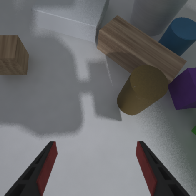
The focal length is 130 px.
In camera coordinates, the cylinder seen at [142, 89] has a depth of 109 mm.
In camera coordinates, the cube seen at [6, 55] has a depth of 131 mm.
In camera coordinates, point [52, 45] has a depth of 177 mm.
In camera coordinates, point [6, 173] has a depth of 117 mm.
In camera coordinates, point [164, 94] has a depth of 109 mm.
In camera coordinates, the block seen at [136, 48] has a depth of 150 mm.
